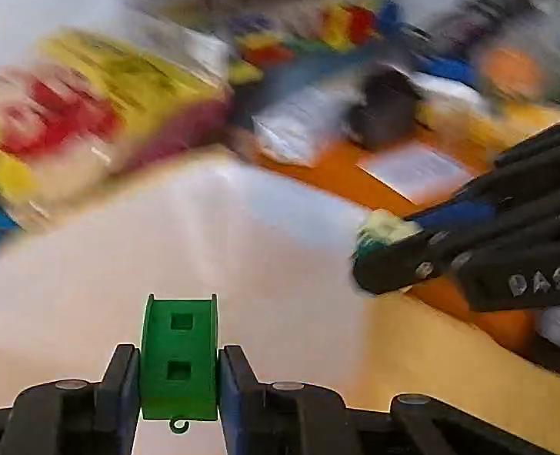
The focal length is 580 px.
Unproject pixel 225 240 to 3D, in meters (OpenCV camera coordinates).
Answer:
(-0.043, 0.010, 0.448)

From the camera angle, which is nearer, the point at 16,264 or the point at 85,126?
the point at 16,264

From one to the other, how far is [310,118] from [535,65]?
217 mm

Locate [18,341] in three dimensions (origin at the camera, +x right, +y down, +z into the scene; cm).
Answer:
(-17.7, 7.9, 35.9)

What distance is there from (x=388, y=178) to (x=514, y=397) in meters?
0.207

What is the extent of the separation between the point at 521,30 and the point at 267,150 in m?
0.272

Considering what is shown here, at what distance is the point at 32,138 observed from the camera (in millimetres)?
493

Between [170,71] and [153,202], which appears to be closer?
[153,202]

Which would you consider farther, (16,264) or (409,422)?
(16,264)

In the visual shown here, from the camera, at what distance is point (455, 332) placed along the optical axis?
426 mm

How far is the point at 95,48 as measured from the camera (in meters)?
0.592

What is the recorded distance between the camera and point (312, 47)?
64.5 centimetres

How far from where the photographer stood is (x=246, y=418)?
0.347 feet

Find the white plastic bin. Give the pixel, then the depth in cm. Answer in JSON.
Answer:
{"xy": [95, 276], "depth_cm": 38.9}

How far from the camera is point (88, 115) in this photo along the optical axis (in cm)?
51.6

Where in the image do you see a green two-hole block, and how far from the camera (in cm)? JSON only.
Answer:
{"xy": [179, 346], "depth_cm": 14.1}

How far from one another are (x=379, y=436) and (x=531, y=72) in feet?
1.501

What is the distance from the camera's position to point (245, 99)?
1.976 feet

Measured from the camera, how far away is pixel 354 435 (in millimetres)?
87

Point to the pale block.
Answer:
(385, 228)
